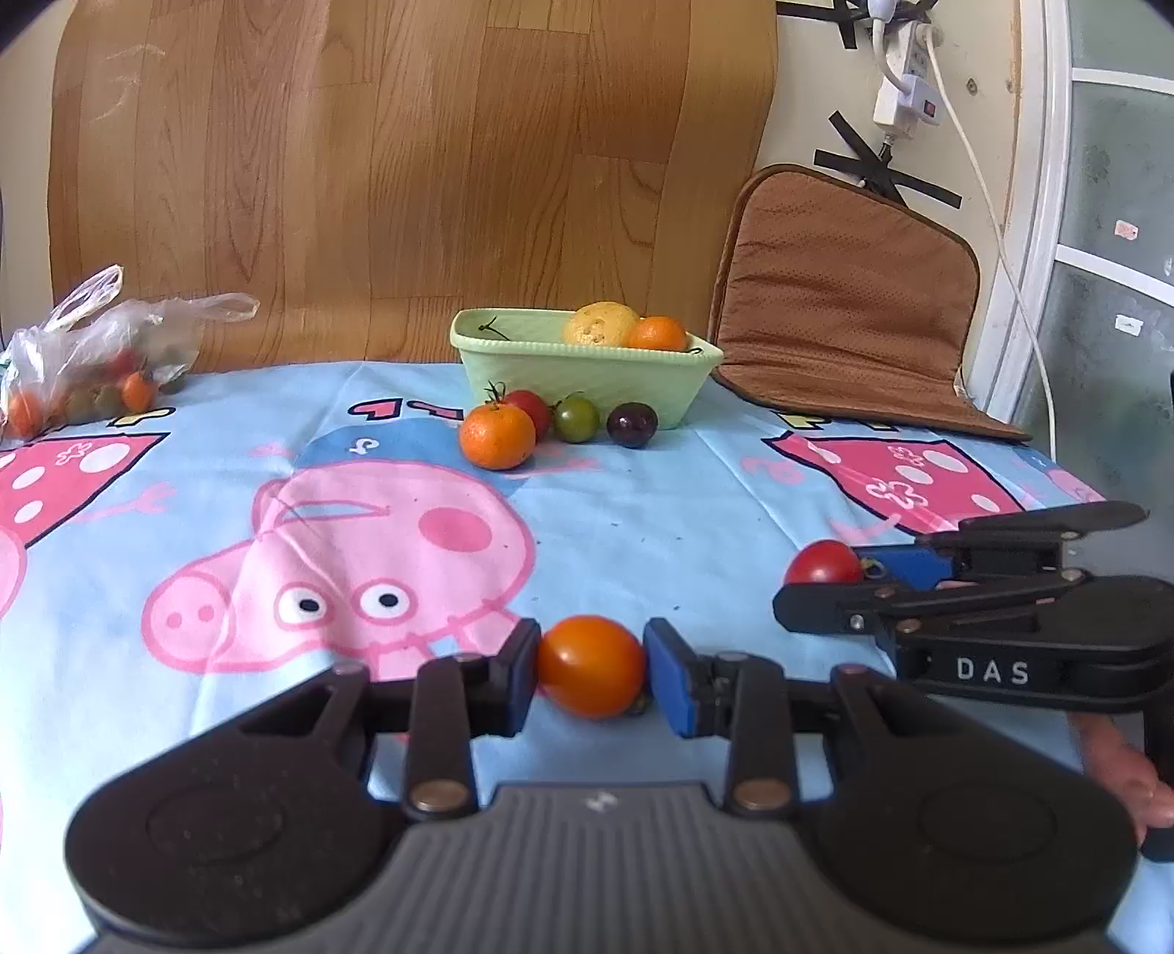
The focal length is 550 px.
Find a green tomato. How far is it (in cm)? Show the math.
Pixel: (577, 419)
Opposite edges: (577, 395), (577, 442)
Size in pixels = 442 − 395 = 47 px
Physical size ≈ 2.8 cm
Depth = focal length × physical size ÷ size in pixels = 550 × 2.8 ÷ 47 = 32.8 cm
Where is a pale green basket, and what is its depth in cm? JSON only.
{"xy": [536, 362], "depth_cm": 29.8}
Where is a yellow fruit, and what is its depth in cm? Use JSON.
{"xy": [605, 323], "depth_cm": 40.1}
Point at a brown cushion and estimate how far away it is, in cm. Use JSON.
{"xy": [845, 299], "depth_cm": 52.1}
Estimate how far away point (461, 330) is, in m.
0.378
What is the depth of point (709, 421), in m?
0.371
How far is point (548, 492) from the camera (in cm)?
25.9
